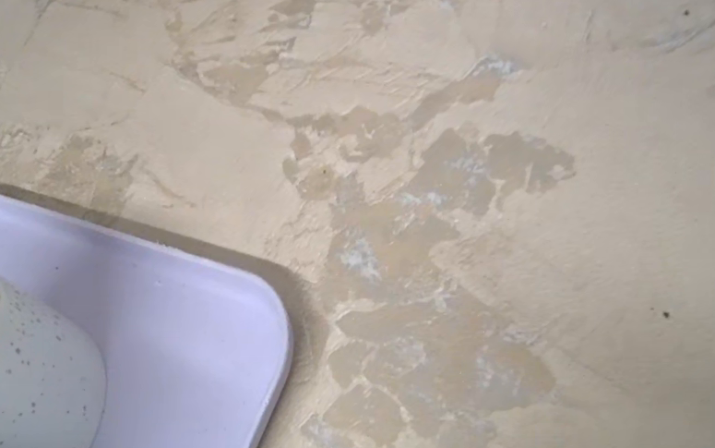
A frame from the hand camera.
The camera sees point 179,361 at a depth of 0.259 meters.
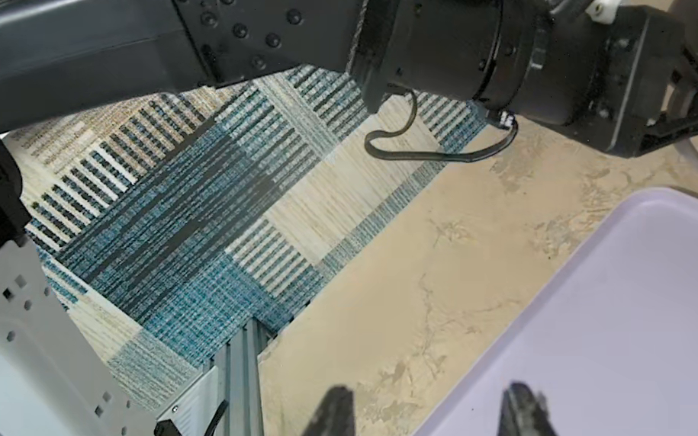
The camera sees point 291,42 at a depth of 0.211 meters.
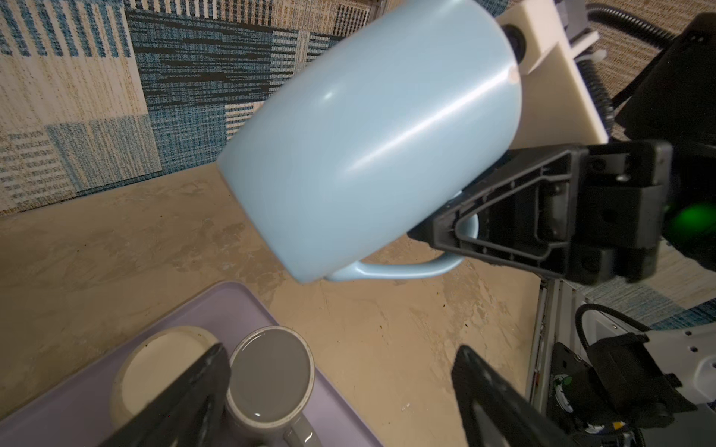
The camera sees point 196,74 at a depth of 0.465 meters.
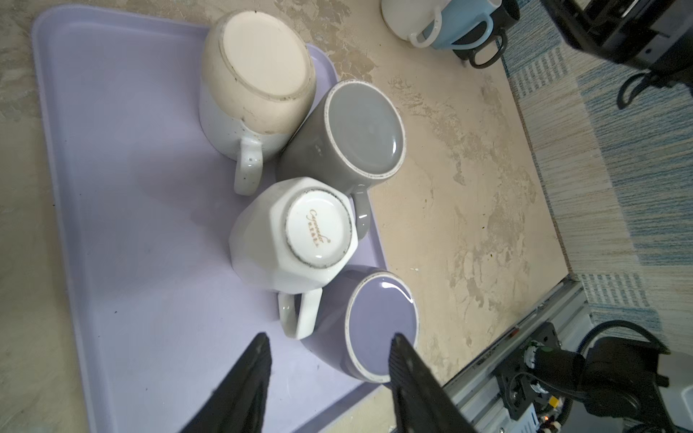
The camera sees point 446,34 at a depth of 0.434 meters.
